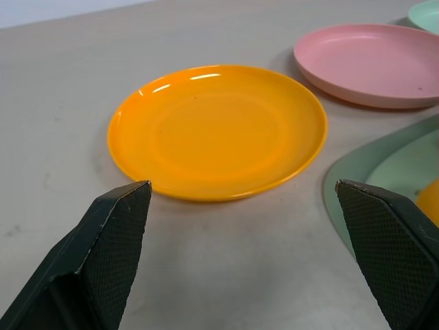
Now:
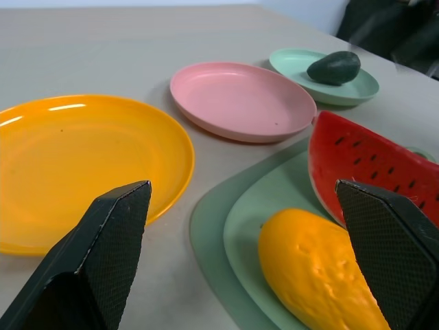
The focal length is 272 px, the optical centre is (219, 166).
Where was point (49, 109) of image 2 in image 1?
[189, 78]
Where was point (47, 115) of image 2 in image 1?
[186, 85]
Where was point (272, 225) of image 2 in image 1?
[432, 192]
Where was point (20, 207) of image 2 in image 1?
[171, 160]
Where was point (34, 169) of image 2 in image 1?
[178, 130]
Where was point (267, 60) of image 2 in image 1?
[406, 17]
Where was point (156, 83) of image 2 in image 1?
[278, 52]
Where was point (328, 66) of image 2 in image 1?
out of view
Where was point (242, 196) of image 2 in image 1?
[380, 165]
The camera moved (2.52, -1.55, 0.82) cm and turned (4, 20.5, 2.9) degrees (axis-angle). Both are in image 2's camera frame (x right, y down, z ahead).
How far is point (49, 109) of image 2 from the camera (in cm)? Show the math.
In image 1: (189, 78)
Lens distortion: small
Without the rotation = (189, 78) rotated by (-4, -20.5, -2.9) degrees = (79, 94)
Shift in x = 79 - 49 = 30 px
Pixels from centre = 79 - 219 = -140 px
Depth = (focal length × move right - pixels from centre × move ahead) / shift = (272 × 2.52 - (-140) × 0.82) / 30 = (685.44 - (-114.8)) / 30 = 800.24 / 30 = 26.7 cm
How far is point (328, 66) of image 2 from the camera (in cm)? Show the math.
In image 1: out of view, so can't triangulate
Depth by eye ≈ 42.7 cm
